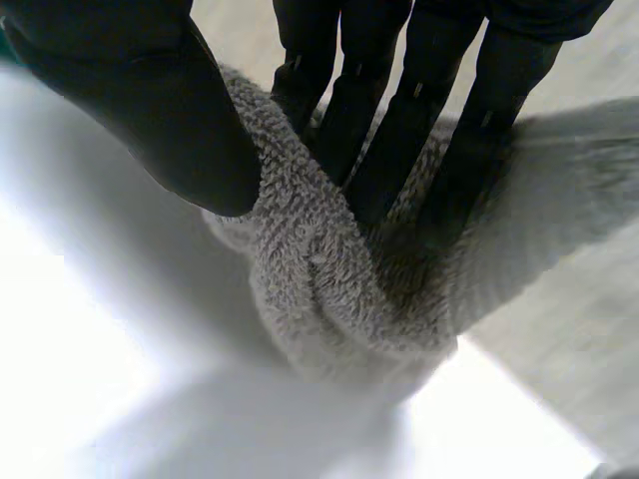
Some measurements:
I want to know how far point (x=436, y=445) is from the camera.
About 13.3 in
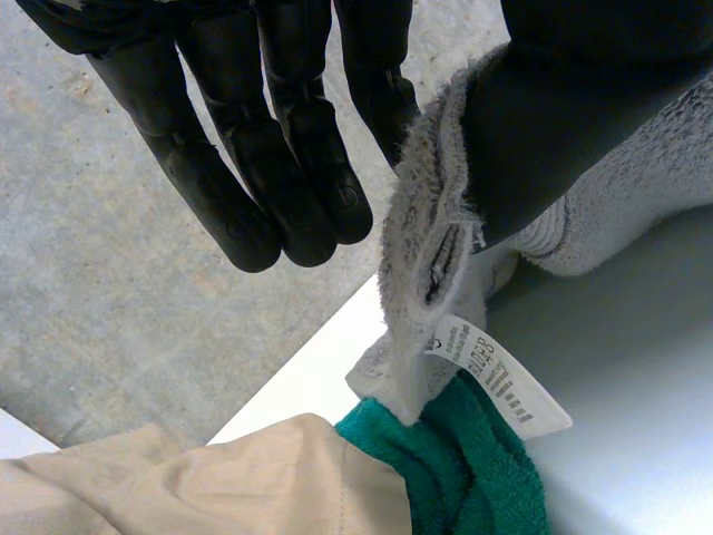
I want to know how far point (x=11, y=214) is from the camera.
About 19.2 in
